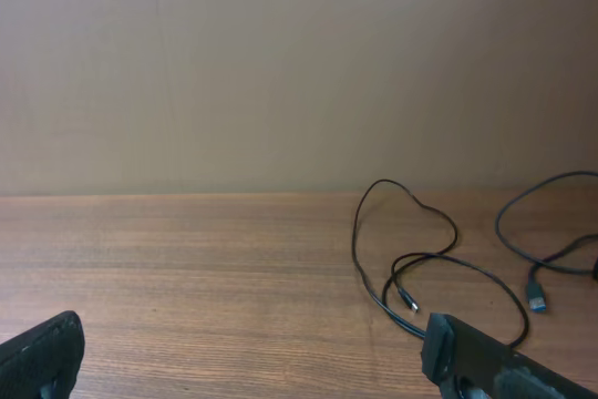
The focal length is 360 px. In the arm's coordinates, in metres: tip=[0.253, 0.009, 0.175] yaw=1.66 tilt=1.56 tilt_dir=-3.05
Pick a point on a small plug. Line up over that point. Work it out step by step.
Small plug: at (534, 289)
Going straight down, the gripper lands: below the image
Error right in the image ≈ 0.269 m
Error up in the image ≈ 0.224 m
Image right, in the arm's axes = (cos(yaw), sin(yaw)) = (cos(1.66), sin(1.66)) = (-0.089, 0.996)
Image up, in the arm's axes = (-sin(yaw), cos(yaw)) = (-0.996, -0.089)
Move = error right × image right + error up × image up = 0.269 × (-0.089, 0.996) + 0.224 × (-0.996, -0.089) = (-0.247, 0.248) m
Target = tip + move = (0.253, 0.009) + (-0.247, 0.248) = (0.006, 0.257) m
Length of the move = √((-0.247)² + 0.248²) = 0.350 m
Lined up before the move (within 0.02 m)? 0.350 ≥ 0.02, so no
